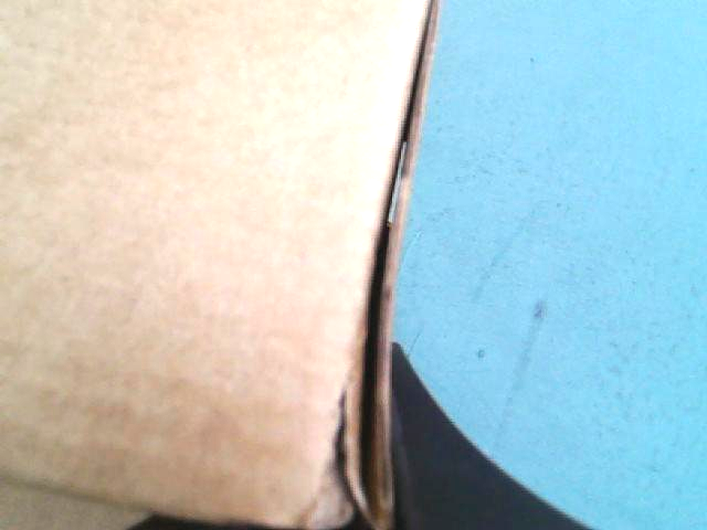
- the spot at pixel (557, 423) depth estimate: 263 millimeters.
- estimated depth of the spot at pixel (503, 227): 289 millimeters.
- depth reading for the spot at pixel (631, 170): 301 millimeters.
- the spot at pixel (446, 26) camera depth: 320 millimeters.
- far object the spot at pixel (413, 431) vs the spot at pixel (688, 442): The spot at pixel (688, 442).
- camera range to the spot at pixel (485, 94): 310 millimeters.
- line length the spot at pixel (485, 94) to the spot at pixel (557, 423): 178 millimeters.
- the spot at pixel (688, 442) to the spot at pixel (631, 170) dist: 140 millimeters.
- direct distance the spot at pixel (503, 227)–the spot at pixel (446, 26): 124 millimeters.
